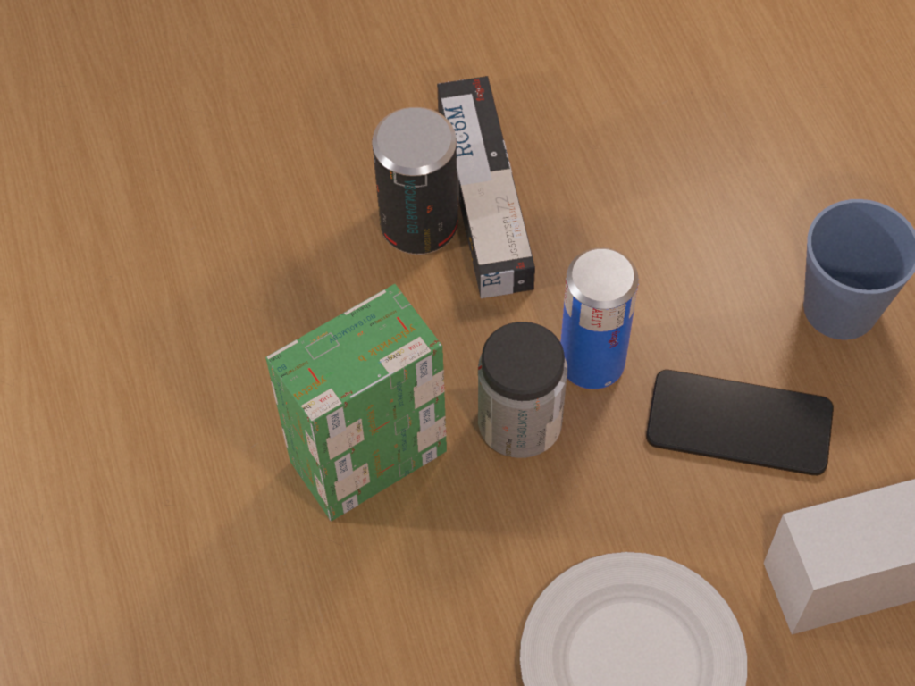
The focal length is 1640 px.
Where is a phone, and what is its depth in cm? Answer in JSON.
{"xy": [741, 422], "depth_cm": 128.3}
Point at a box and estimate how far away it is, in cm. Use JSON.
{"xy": [361, 400], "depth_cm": 112.7}
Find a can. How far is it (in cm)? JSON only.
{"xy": [598, 316], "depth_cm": 120.5}
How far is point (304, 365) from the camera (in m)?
1.13
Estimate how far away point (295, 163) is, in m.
1.42
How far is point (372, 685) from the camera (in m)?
1.19
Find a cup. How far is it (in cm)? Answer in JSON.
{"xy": [855, 260], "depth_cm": 133.4}
